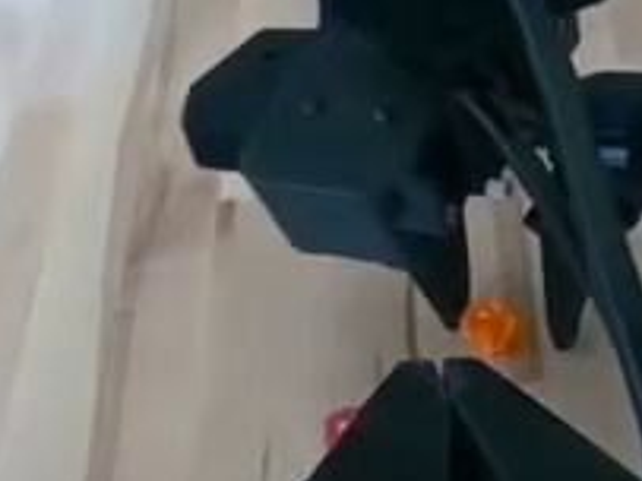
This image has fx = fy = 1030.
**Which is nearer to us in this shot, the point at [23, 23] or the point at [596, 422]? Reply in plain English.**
The nearer to the camera, of the point at [23, 23] and the point at [596, 422], is the point at [596, 422].

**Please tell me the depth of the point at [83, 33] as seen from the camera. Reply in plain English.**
The distance from the camera to the point at [83, 33] is 56.5 cm.

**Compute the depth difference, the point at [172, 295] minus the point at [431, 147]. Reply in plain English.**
The distance from the camera to the point at [172, 295] minus the distance to the point at [431, 147] comes out to 19.3 cm.

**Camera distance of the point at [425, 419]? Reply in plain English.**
The estimated depth of the point at [425, 419] from the camera is 8.9 cm.

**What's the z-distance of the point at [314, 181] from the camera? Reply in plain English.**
The image puts the point at [314, 181] at a depth of 23.9 cm.

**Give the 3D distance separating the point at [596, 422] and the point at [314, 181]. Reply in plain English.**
The segment joining the point at [596, 422] and the point at [314, 181] has a length of 14.0 cm.

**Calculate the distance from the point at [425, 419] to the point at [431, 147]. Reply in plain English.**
The distance separating the point at [425, 419] and the point at [431, 147] is roughly 14.7 cm.

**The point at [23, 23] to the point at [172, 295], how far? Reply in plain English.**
The distance separating the point at [23, 23] and the point at [172, 295] is roughly 25.3 cm.

